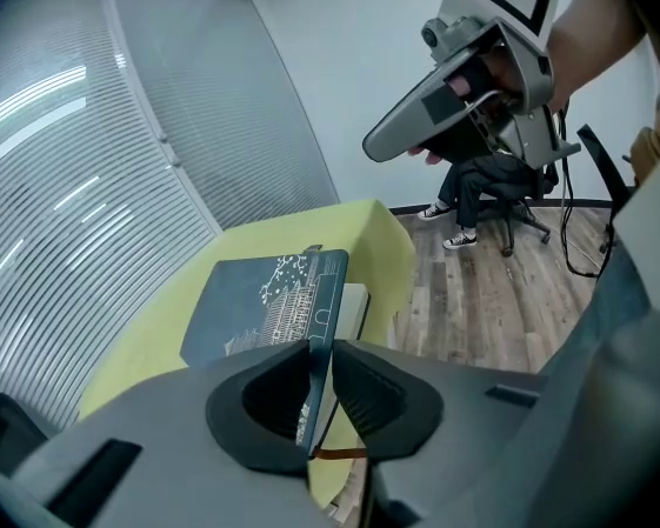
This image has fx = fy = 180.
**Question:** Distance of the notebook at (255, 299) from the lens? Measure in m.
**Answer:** 0.149

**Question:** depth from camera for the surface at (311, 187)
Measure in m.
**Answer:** 1.175

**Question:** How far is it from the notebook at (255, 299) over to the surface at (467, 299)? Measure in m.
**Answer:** 1.045

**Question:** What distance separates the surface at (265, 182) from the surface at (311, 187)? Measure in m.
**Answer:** 0.417

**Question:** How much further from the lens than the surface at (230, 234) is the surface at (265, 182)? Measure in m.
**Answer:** 0.286

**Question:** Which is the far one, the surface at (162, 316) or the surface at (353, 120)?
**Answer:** surface at (353, 120)

